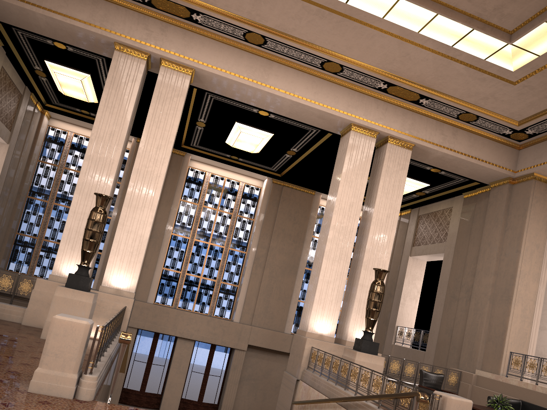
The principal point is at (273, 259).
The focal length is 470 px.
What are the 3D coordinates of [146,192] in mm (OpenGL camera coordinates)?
(-2803, 1459, -10397)

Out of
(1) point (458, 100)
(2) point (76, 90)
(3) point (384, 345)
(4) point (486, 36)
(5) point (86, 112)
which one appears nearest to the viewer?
(4) point (486, 36)

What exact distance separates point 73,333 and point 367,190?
30.1 feet

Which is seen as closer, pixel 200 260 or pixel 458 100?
pixel 458 100

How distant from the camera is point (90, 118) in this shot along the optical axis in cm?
1634

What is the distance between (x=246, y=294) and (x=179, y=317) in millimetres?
2646

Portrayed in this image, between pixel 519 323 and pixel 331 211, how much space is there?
5.51 metres

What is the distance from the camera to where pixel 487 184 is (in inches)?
539

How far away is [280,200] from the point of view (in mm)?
18172

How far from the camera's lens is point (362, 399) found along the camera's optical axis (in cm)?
725

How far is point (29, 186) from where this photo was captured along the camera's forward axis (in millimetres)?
16534

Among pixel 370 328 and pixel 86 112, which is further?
pixel 86 112

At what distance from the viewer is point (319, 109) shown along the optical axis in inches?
447

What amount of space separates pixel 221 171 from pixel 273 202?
2.36 meters

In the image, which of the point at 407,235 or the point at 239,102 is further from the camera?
the point at 407,235

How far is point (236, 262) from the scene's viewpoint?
18.3 metres

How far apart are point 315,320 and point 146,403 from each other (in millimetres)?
8596

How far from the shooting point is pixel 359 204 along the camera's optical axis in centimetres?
1168

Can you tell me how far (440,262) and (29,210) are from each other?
16523mm

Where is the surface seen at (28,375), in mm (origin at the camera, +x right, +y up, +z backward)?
(-2873, -1359, -5508)

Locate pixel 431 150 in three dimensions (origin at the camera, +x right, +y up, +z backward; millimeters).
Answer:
(4109, 2822, -12210)

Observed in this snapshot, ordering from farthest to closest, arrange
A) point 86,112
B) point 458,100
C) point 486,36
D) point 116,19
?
point 86,112, point 458,100, point 116,19, point 486,36

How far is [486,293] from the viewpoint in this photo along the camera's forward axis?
12593mm
